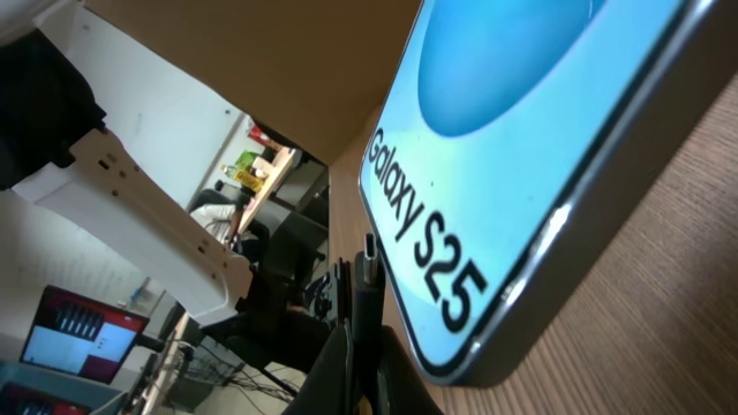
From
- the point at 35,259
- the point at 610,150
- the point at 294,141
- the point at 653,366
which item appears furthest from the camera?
the point at 35,259

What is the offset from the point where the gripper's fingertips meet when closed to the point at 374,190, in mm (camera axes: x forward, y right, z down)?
(-11, 2, -38)

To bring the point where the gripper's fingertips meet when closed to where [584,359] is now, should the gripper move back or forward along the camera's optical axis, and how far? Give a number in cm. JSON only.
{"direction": "forward", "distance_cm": 13.4}

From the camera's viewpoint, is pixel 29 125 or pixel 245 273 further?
pixel 245 273

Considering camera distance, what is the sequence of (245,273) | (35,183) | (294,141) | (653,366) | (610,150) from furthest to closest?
(294,141)
(245,273)
(35,183)
(653,366)
(610,150)

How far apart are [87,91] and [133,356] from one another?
5.786 ft

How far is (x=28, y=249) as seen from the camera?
9.097ft

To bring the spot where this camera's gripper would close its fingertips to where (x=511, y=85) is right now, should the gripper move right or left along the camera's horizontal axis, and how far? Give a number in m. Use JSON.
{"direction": "right", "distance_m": 0.018}

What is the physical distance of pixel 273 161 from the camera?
2433 millimetres

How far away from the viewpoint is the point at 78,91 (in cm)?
28.1

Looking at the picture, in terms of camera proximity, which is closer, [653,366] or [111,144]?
[653,366]

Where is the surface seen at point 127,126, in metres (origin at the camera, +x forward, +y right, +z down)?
(2.482, -1.593, -0.537)

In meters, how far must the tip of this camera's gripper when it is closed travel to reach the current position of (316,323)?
0.370

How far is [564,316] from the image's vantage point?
253 mm

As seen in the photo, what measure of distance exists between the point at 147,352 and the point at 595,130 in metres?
2.017

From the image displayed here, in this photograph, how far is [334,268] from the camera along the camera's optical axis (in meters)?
0.551

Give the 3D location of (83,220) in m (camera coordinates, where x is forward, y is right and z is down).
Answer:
(0.291, -0.221, 0.011)

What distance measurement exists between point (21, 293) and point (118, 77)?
196.4 cm

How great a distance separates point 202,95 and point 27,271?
199.1 cm

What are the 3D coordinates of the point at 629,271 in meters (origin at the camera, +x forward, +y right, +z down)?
(0.232, 0.165, 0.041)

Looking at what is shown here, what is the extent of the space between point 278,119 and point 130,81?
2119 mm

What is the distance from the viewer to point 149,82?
7.859ft

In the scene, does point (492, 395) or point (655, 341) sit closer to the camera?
point (655, 341)

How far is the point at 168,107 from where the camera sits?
8.139 ft

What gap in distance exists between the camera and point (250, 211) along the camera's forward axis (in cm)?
236.5

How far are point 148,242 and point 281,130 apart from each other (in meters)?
0.568

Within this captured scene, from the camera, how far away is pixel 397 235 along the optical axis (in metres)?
0.066
